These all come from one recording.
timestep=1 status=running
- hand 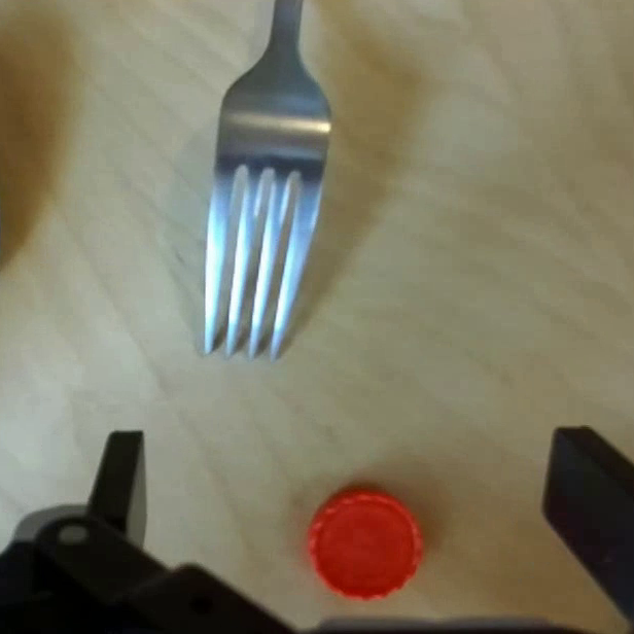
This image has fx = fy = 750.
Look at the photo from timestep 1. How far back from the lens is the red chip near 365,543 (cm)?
21.6
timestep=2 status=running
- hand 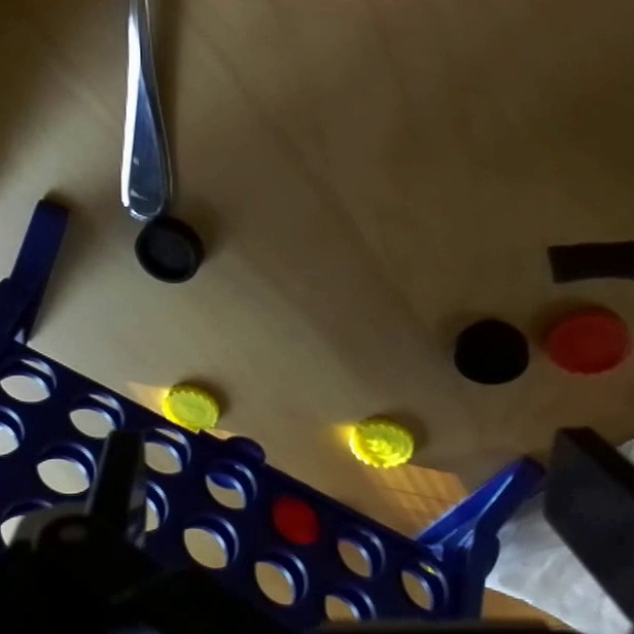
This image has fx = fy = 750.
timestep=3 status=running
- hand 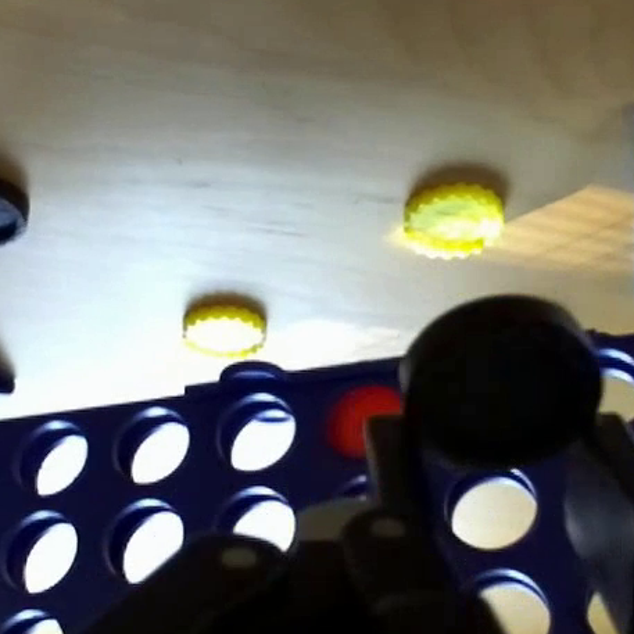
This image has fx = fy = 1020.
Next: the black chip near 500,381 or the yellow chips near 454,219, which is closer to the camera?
black chip
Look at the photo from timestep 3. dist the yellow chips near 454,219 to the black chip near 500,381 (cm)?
15.8
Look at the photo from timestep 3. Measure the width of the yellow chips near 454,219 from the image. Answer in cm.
3.2
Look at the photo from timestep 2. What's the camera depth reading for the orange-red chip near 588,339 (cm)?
31.4
